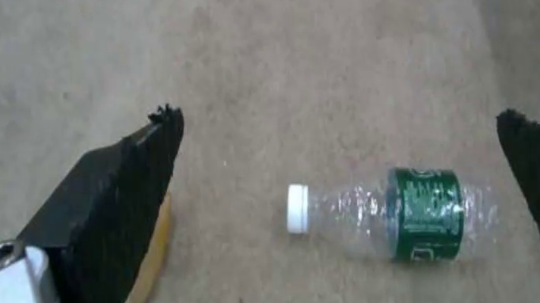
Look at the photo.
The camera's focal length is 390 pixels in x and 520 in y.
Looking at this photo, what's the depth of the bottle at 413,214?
I'd estimate 30.4cm.

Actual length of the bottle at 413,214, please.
Approximately 16.8cm.

